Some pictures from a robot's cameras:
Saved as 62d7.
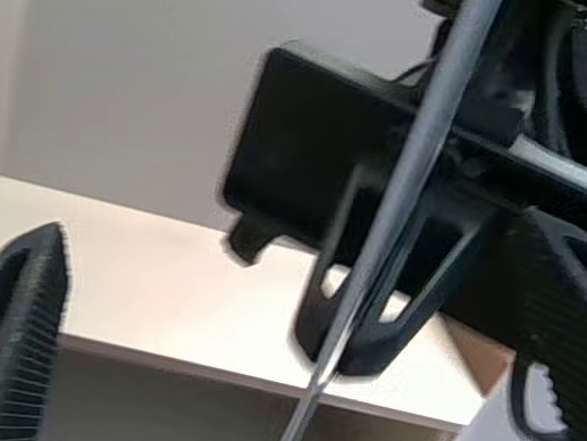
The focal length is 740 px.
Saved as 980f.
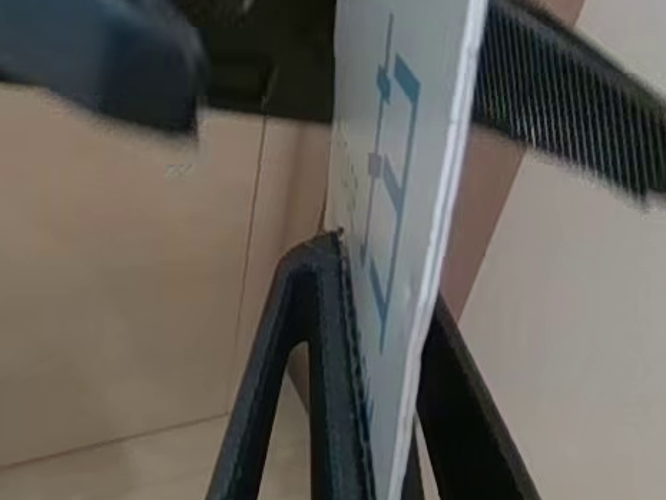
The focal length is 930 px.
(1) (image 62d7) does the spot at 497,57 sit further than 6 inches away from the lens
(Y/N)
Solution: Y
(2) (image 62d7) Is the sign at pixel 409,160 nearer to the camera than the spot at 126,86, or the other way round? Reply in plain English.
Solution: Of the spot at 126,86 and the sign at pixel 409,160, the shallower in depth is the sign at pixel 409,160.
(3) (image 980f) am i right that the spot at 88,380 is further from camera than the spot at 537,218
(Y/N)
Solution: Y
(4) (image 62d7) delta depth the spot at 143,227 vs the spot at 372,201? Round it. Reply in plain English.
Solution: The depth of the spot at 143,227 exceeds that of the spot at 372,201 by 44 inches.
